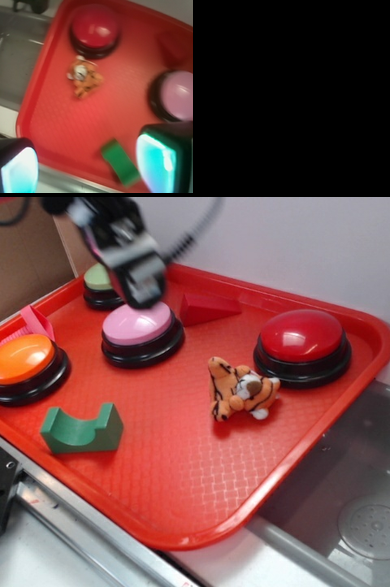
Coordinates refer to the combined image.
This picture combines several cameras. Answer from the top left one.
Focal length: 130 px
Is the surface at (109, 28) nearer the camera than the surface at (137, 18), or is it the reverse? The surface at (109, 28)
What's the 3D distance the tiger @ (84, 78) to the surface at (91, 115) (inches)? 2.5 inches
How far off is the surface at (189, 12) from whoever took this picture (inches)? 10.0 inches
Distance, the surface at (109, 28) to the surface at (41, 118) (inches)? 7.6 inches
